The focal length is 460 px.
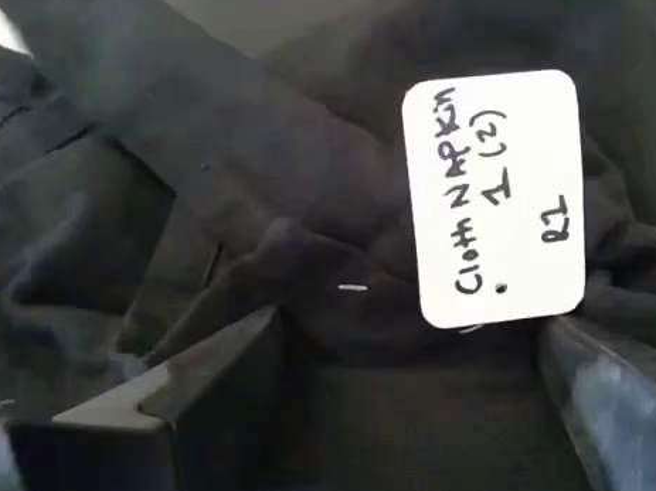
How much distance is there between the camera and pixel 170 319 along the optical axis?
0.102 metres

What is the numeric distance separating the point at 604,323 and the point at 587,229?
0.019m

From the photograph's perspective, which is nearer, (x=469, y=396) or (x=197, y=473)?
(x=197, y=473)

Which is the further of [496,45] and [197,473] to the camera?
[496,45]

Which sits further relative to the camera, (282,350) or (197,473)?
(282,350)

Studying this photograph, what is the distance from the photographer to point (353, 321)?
95mm

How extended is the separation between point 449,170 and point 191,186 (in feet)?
0.191

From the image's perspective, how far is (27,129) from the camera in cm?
11.8

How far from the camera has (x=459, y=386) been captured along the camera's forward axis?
9.3 centimetres

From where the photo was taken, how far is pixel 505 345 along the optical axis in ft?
0.306

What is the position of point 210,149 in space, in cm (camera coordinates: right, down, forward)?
(-2.6, -2.2, 10.6)

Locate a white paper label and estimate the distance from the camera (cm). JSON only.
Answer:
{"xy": [493, 200], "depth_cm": 8.2}

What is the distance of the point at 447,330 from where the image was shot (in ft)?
0.305

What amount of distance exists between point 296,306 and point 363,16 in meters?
0.068

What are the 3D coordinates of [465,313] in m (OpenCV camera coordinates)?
(0.026, 0.013, 0.085)

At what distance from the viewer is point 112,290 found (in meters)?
0.109

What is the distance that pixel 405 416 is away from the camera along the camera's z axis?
93 millimetres

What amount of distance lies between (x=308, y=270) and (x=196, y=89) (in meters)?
0.049
